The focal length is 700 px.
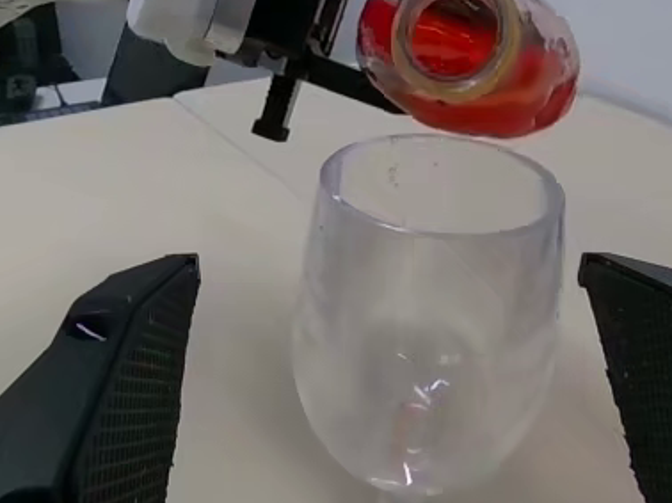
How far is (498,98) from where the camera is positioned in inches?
7.26

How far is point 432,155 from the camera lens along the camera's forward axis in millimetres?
173

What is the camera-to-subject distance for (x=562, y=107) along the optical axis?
0.20m

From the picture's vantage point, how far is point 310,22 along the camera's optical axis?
22.5cm

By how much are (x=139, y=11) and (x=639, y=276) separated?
0.568 ft

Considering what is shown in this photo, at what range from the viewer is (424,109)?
7.52 inches

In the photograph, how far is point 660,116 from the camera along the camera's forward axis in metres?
0.71

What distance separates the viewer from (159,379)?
0.08m

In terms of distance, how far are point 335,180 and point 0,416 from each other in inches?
4.52

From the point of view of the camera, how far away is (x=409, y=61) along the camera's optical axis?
0.602 ft

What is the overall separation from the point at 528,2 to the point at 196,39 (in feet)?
0.34

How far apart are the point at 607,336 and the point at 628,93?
71.3 centimetres

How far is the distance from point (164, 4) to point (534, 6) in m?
0.11

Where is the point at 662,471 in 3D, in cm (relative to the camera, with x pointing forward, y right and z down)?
(8.3, 3.8, 2.6)

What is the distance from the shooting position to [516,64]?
17.9 centimetres

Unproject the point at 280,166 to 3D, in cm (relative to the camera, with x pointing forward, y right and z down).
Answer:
(58.1, -4.7, -7.2)

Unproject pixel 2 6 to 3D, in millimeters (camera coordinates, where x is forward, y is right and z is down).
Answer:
(262, -130, -96)

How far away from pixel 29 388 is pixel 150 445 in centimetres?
1.7
